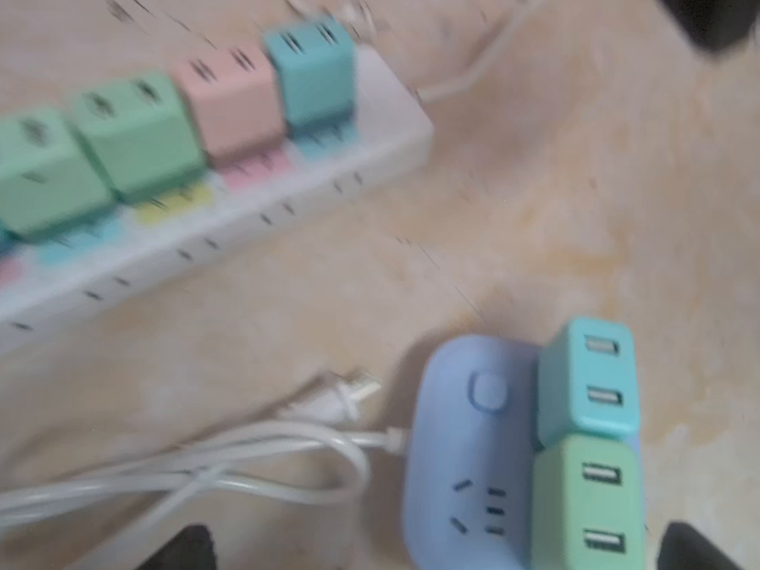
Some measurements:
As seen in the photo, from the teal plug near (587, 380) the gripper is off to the left.
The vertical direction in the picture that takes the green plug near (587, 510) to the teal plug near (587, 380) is up.
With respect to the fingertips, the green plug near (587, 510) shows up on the right side of the frame.
